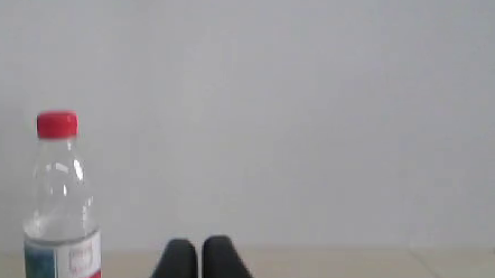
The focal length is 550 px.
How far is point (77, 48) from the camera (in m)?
0.599
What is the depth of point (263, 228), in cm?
70.0
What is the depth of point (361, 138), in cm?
67.7
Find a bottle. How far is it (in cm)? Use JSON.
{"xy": [63, 258], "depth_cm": 44.2}
